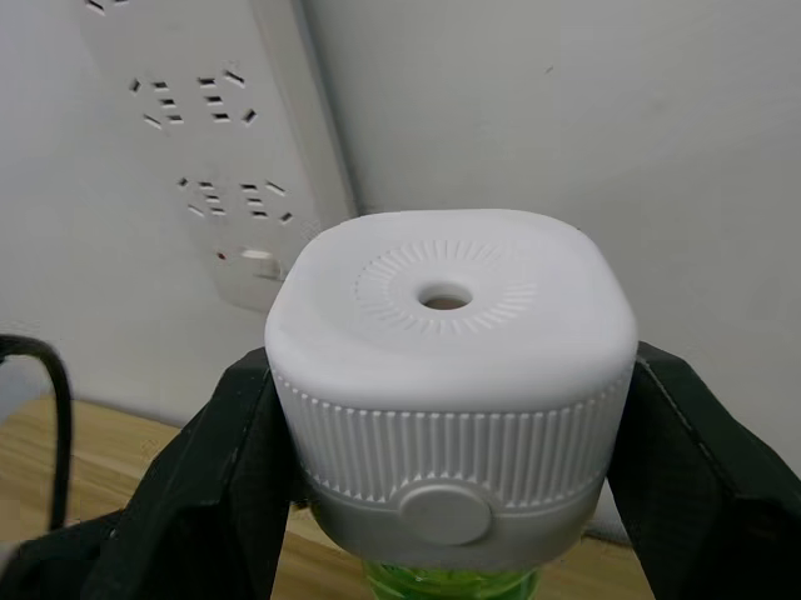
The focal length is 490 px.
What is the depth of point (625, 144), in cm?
17.2
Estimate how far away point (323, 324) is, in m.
0.071
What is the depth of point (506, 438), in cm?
6.2
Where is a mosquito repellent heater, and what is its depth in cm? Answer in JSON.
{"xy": [448, 375], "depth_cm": 6.1}
